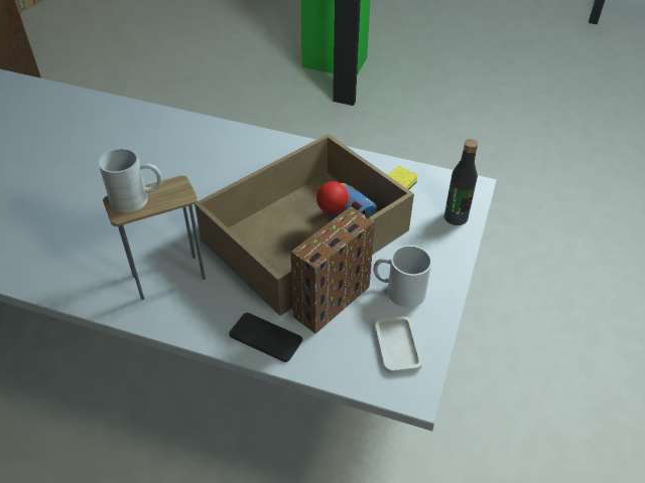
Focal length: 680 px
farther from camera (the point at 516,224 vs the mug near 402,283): point at 516,224
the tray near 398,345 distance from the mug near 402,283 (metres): 0.13
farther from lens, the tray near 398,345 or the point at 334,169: point at 334,169
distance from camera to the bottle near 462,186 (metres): 1.56
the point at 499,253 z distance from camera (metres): 2.61
